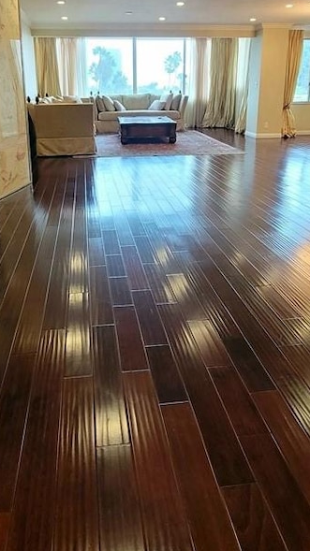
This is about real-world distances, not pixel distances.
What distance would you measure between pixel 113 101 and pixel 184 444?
9867 mm

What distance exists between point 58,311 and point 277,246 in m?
1.86

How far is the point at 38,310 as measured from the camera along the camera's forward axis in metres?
2.40

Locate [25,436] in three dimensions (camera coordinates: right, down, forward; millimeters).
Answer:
(-476, 568, 1612)

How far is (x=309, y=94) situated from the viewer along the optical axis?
9387 millimetres

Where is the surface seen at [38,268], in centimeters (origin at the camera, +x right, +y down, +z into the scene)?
(-82, -7, 291)

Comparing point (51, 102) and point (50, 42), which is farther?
point (50, 42)

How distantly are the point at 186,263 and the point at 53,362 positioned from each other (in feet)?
4.36

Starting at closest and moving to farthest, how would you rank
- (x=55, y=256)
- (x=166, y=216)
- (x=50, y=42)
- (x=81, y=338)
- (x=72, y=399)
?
1. (x=72, y=399)
2. (x=81, y=338)
3. (x=55, y=256)
4. (x=166, y=216)
5. (x=50, y=42)

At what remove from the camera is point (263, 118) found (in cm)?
877

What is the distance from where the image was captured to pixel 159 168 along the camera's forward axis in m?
6.04

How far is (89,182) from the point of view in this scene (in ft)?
17.2

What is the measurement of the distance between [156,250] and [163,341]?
3.88ft

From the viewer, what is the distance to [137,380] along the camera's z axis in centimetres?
190

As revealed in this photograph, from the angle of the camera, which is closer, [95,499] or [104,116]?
[95,499]

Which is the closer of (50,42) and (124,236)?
(124,236)

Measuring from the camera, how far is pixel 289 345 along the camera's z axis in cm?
215

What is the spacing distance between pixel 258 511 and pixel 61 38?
34.8 feet

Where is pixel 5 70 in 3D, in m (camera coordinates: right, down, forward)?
(-1.69, -2.31, 4.27)

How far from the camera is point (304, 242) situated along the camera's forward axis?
345 centimetres

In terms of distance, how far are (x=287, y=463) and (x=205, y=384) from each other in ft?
1.45

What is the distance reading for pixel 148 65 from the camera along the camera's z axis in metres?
10.7

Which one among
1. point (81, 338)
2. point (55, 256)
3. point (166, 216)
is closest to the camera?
point (81, 338)
